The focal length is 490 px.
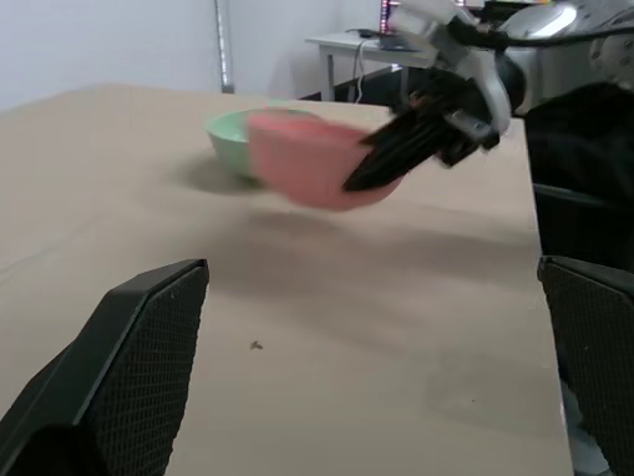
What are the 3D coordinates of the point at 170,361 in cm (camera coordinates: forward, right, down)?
(8.1, -2.4, 2.0)

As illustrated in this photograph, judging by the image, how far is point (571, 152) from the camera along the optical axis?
84.6 cm

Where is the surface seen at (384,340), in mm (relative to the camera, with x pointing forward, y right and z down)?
(310, 43, 65)

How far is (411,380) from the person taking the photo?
11.07 inches

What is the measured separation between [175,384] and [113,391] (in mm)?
20

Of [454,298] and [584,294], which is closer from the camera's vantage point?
[584,294]

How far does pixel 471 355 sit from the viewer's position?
0.298 m

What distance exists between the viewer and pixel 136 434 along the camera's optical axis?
0.224ft

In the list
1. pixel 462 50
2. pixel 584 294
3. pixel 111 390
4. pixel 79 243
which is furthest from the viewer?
pixel 79 243

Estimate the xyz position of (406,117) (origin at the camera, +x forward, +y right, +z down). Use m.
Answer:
(0.344, 0.063, -0.085)

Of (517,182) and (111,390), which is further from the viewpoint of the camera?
(517,182)

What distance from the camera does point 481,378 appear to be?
0.282 metres

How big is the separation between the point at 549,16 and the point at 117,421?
38.9cm

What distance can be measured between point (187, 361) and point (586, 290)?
7.2cm

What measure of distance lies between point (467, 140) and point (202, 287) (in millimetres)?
278

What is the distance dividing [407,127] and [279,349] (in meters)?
0.173

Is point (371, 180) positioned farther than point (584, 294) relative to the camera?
Yes

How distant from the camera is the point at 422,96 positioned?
0.337 metres

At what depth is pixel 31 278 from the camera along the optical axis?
0.374 meters

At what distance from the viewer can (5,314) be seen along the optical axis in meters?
0.338

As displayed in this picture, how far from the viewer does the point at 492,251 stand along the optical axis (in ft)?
1.290

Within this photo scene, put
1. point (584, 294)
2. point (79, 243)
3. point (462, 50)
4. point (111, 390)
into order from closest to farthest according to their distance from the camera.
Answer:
1. point (111, 390)
2. point (584, 294)
3. point (462, 50)
4. point (79, 243)

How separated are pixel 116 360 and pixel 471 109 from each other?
0.999 ft
